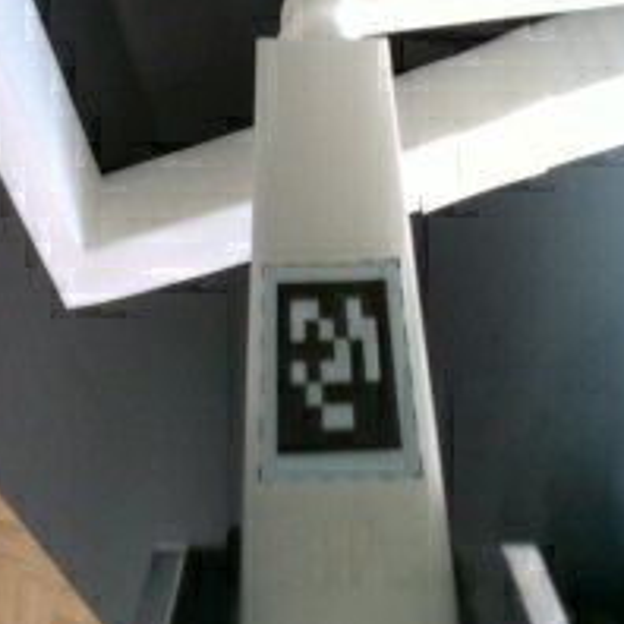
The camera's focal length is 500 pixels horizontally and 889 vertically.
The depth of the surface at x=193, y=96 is 0.229 m.
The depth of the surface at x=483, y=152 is 0.206 m.
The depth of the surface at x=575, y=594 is 0.464 m.
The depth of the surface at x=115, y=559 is 0.433 m.
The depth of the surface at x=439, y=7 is 0.177 m.
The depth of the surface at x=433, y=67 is 0.218 m.
